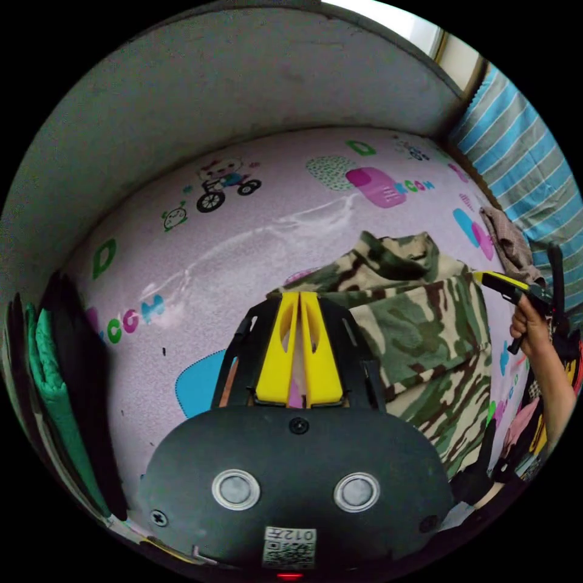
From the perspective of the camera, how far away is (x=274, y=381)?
6.7 centimetres

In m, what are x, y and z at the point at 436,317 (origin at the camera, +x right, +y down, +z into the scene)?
(0.231, 0.035, 0.214)

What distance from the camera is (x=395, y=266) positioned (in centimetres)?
22.2

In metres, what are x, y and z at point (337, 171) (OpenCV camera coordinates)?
(0.099, -0.275, 0.312)

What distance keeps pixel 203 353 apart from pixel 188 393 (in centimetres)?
6.4

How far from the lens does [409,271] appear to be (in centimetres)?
22.5

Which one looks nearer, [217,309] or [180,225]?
[217,309]

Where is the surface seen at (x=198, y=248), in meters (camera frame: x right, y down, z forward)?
(-0.150, -0.077, 0.243)

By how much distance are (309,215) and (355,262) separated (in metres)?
0.114

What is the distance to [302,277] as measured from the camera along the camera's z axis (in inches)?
8.81

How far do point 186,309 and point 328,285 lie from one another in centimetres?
19.9

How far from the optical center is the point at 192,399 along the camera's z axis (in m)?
0.185

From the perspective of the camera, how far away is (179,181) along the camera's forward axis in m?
0.289

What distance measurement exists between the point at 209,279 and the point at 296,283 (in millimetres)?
125

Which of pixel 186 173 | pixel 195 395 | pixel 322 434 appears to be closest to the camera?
pixel 322 434

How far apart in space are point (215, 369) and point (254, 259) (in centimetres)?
16.1

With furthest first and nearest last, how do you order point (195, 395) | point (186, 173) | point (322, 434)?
point (186, 173), point (195, 395), point (322, 434)

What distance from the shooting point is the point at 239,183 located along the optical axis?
0.937 ft

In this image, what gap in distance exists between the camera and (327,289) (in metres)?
0.215

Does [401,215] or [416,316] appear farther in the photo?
[401,215]

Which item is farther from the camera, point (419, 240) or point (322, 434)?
point (419, 240)

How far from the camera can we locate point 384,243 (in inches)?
9.31

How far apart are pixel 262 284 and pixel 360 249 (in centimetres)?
14.6
